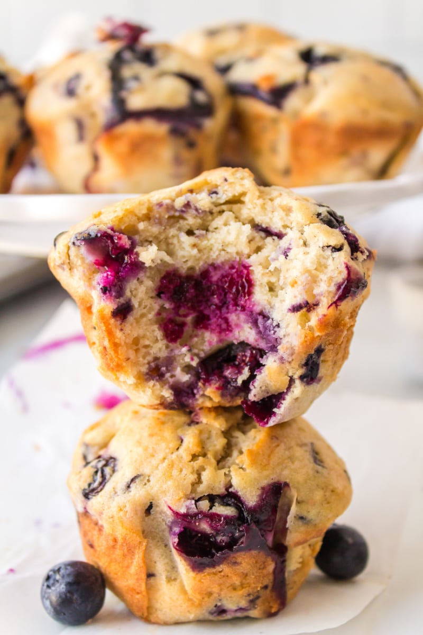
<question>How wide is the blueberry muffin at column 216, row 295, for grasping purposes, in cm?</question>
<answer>about 7.0 cm</answer>
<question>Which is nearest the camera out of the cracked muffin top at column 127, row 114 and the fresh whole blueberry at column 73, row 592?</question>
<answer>the fresh whole blueberry</answer>
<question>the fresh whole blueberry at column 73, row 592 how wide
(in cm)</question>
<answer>about 1.5 cm</answer>
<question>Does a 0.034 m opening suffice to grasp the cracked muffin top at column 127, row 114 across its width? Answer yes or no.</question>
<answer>no</answer>
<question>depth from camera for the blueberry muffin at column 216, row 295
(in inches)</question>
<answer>about 10.1 in</answer>
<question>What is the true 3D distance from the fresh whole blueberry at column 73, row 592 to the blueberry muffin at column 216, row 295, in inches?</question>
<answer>about 3.0 in</answer>
